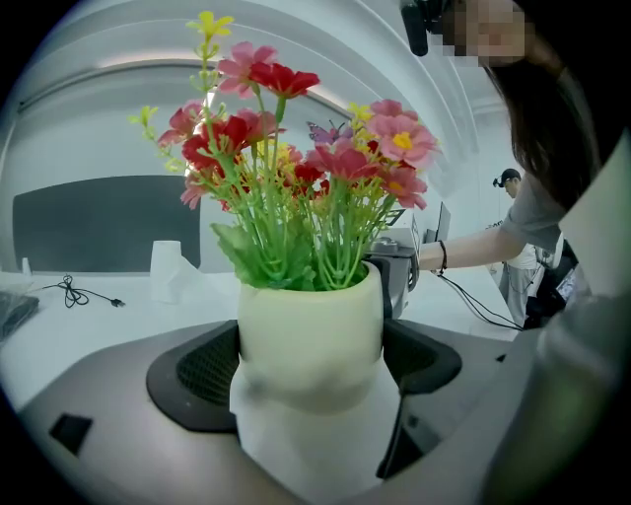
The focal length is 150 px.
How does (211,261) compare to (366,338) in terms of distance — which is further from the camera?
(211,261)

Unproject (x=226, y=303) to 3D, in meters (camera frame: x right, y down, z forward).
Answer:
(-0.169, 0.098, 0.247)

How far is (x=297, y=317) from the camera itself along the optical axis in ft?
0.211

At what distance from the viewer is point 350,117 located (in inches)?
32.12

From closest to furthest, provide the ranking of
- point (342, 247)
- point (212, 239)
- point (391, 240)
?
point (342, 247) → point (391, 240) → point (212, 239)

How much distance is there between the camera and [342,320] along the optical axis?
6.7 centimetres

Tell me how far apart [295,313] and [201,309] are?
24.9cm

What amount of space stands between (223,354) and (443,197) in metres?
2.614

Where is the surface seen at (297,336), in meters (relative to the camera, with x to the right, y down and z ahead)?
(-0.009, 0.041, 0.065)

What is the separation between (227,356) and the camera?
0.232ft

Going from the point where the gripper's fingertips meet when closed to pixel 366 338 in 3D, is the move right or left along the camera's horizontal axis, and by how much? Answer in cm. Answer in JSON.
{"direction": "right", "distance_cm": 2.0}

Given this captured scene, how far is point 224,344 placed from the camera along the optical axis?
2.72 inches

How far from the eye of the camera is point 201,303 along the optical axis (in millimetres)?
225

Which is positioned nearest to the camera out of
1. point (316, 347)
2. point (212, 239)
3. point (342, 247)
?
point (316, 347)

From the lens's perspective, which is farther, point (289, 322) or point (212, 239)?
point (212, 239)

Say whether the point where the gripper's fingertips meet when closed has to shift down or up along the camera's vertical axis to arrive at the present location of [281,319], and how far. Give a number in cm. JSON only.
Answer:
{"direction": "up", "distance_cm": 2.1}

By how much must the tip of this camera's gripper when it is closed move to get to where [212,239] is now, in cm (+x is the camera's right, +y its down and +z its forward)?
(-45.2, -10.5, 45.3)

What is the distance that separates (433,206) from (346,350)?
2.038 metres

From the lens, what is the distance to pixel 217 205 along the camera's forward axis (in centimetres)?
55.3

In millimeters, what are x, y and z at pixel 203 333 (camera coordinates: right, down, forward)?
(-60, 44, 63)

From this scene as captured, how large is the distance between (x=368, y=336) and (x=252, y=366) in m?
0.073

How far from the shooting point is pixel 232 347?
0.076 m

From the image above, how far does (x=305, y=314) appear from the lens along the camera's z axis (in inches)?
2.52

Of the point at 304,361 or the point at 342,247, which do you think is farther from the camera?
the point at 342,247

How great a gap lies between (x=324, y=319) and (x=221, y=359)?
65 millimetres

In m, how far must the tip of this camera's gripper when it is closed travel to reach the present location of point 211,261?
0.657

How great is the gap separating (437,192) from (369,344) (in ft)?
7.443
